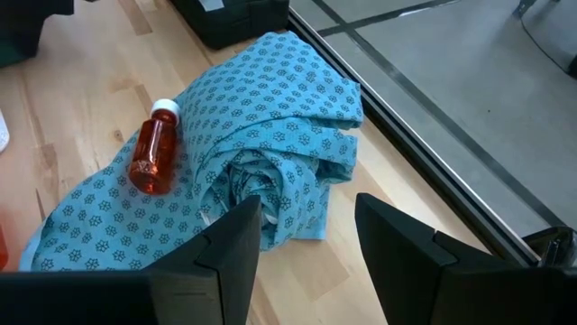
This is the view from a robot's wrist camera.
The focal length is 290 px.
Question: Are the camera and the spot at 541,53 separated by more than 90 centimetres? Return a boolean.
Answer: True

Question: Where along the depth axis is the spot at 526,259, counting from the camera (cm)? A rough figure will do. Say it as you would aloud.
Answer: Twenty-eight centimetres

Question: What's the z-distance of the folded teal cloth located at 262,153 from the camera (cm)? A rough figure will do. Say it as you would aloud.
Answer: Twenty-one centimetres

